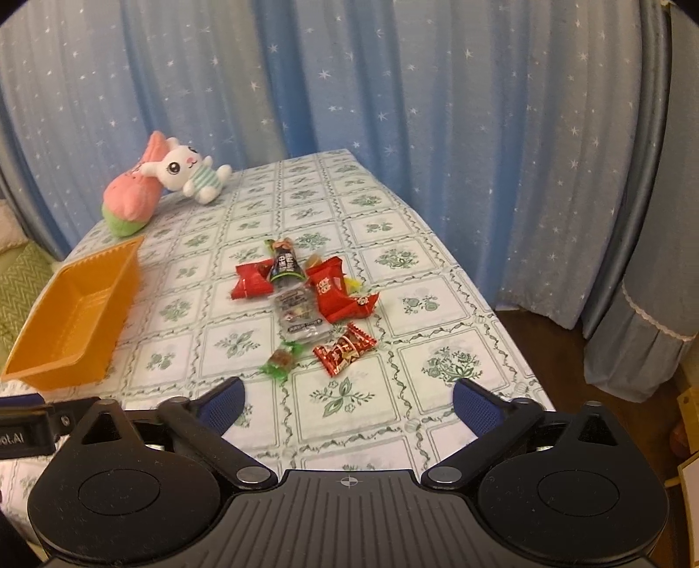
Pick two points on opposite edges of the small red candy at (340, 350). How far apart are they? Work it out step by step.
Actual size ≈ 5.1 cm
Edges: (322, 363), (365, 333)
Apparent size = √((365 − 322)² + (363 − 333)²) = 52 px
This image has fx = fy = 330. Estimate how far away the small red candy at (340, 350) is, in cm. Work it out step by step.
Depth = focal length × actual size / apparent size = 330 × 5.1 / 52 = 32.4 cm
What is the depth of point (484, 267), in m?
1.054
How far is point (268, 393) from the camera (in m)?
0.290
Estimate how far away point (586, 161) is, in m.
0.780
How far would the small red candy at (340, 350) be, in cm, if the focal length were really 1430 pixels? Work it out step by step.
Depth = focal length × actual size / apparent size = 1430 × 5.1 / 52 = 140.2 cm
